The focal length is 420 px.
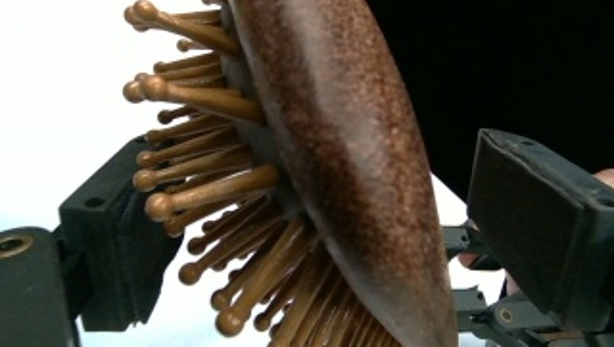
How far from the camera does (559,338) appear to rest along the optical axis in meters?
0.168

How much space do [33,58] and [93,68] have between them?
39mm

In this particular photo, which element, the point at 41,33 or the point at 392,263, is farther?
the point at 41,33

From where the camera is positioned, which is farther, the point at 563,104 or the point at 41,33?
the point at 563,104

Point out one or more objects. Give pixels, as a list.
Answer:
- bristle pegs [213,185]

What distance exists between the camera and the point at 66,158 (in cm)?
25.3

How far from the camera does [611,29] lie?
3.138 ft

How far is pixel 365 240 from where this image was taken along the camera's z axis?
0.186ft

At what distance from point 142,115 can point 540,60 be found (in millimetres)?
1049

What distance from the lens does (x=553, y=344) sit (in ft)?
0.541

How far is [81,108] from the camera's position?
28.3 centimetres

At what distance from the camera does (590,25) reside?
969 mm

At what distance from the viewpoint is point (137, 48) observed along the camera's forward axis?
1.169 feet

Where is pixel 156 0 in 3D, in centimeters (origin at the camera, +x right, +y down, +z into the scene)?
(-15.7, -18.0, 42.3)

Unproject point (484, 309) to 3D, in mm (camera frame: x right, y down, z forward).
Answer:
(70, 53, 166)

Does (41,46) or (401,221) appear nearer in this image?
(401,221)

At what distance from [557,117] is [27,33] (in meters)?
1.178
